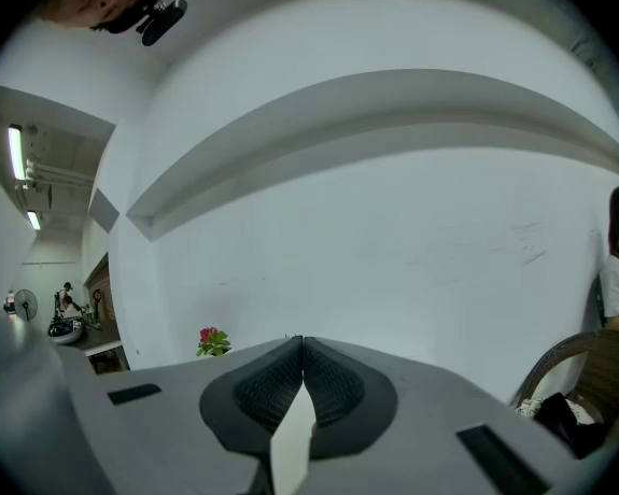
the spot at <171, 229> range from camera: 25.7 inches
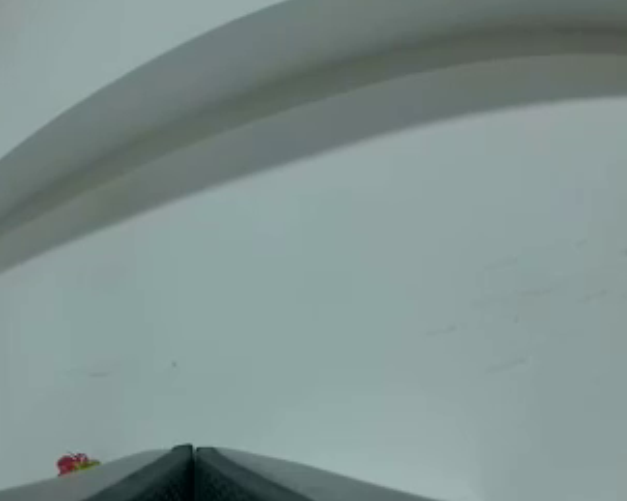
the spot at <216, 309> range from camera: 19.1 inches
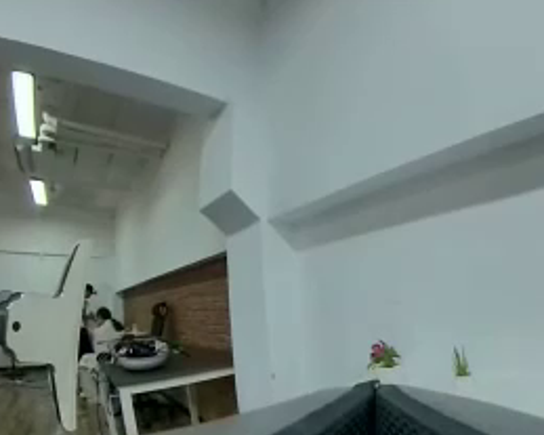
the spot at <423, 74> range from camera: 37.1 inches
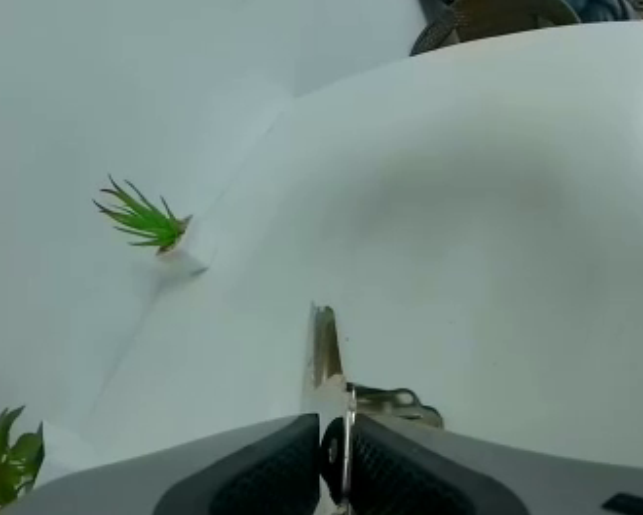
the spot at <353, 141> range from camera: 12.0 inches
